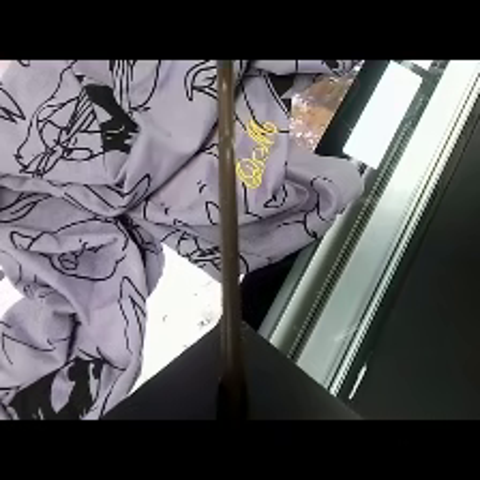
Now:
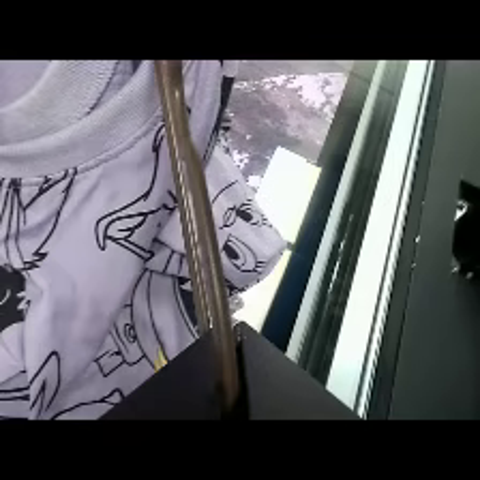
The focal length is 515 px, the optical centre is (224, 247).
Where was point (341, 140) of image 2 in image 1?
out of view
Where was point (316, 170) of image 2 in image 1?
out of view
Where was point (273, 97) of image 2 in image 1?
out of view
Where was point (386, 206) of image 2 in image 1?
out of view
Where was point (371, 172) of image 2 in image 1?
out of view
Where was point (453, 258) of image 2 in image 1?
out of view
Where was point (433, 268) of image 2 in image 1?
out of view
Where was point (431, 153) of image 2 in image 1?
out of view
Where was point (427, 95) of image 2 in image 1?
out of view
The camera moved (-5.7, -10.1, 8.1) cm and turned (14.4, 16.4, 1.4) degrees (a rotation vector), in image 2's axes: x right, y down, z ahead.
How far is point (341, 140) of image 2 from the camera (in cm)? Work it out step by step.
In image 1: out of view, so can't triangulate
Estimated depth ≈ 57.5 cm
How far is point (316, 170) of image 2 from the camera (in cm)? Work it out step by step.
In image 1: out of view, so can't triangulate
Estimated depth ≈ 54.2 cm
